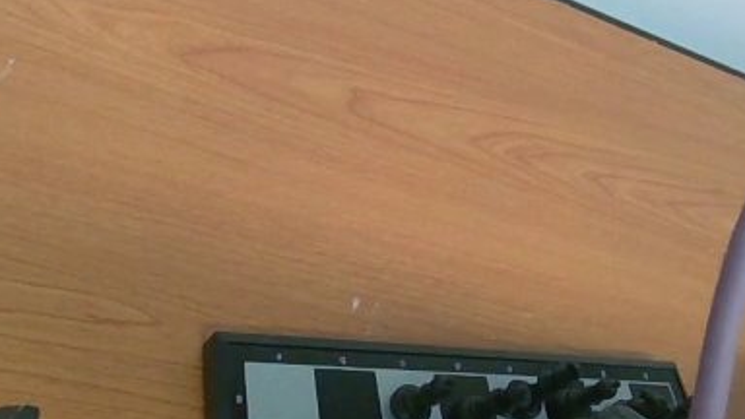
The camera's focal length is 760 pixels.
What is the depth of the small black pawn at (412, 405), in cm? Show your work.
True size ≈ 2.8 cm
Opposite edges: (392, 412), (449, 394)
Size in the image = √((449 − 392)² + (412 − 394)²) = 60 px
Distance = focal length × true size ÷ size in the image = 760 × 2.8 ÷ 60 = 35.5 cm
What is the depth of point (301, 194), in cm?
41.4
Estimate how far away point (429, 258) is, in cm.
42.7
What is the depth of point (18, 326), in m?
0.313
